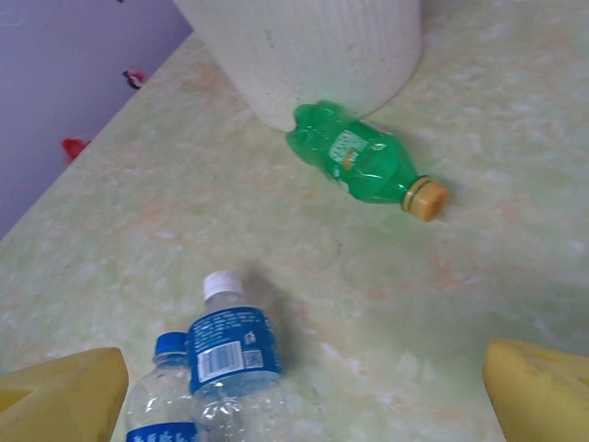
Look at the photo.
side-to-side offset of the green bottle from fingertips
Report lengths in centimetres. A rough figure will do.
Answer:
right: 5 cm
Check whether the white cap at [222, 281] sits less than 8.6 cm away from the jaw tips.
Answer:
no
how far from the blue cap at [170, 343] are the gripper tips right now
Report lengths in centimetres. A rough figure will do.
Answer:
approximately 22 cm
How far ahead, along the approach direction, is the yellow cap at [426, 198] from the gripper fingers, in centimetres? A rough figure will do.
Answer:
approximately 17 cm
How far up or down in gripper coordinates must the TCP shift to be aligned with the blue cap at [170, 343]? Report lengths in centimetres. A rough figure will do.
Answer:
down: 13 cm
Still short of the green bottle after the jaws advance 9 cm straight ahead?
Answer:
yes
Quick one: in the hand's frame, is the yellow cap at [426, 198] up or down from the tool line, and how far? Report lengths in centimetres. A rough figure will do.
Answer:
down: 2 cm
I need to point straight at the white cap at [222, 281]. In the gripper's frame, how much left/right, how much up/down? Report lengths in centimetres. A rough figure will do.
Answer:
left: 6 cm, then down: 9 cm
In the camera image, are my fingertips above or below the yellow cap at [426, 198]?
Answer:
below
